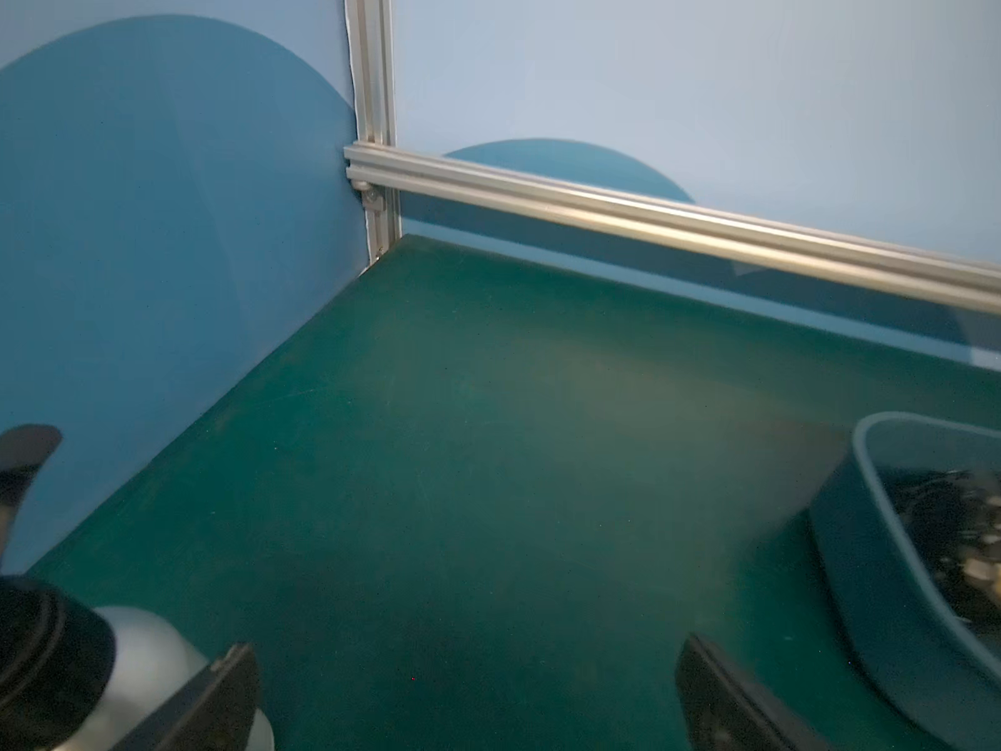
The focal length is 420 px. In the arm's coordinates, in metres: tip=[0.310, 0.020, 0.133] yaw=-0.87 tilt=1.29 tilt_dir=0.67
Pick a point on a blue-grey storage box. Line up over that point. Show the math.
Blue-grey storage box: at (927, 663)
Where the gripper would land: (443, 744)
Gap right in the picture ≈ 0.196 m
Gap up in the picture ≈ 0.019 m
Picture right, in the arm's axes = (cos(yaw), sin(yaw)) = (cos(-0.87), sin(-0.87)) = (0.645, -0.764)
Picture up, in the arm's axes = (-sin(yaw), cos(yaw)) = (0.764, 0.645)
Move = gap right × picture right + gap up × picture up = 0.196 × (0.645, -0.764) + 0.019 × (0.764, 0.645) = (0.141, -0.137) m
New position = tip + move = (0.310, 0.020) + (0.141, -0.137) = (0.451, -0.117) m
Length of the move = √(0.141² + (-0.137)²) = 0.197 m
Already lined up (within 0.02 m)? 0.197 ≥ 0.02, so no
